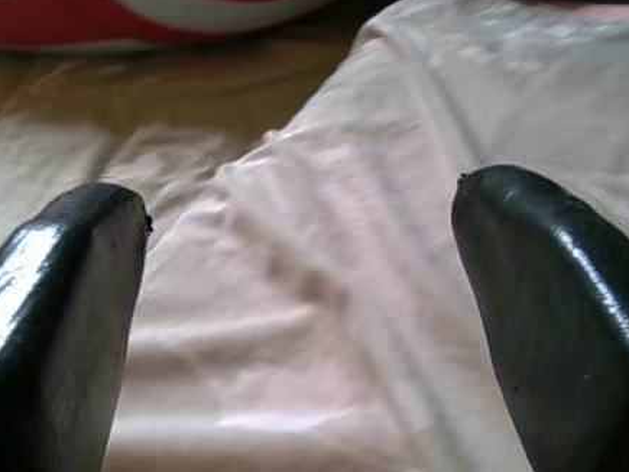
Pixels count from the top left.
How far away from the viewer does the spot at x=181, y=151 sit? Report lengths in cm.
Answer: I'd say 57.0 centimeters.
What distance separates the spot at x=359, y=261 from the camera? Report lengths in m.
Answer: I'd say 0.316 meters.
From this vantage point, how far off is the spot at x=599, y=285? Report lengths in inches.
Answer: I'd estimate 2.5 inches.
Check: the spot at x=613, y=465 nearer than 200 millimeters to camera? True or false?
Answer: True.
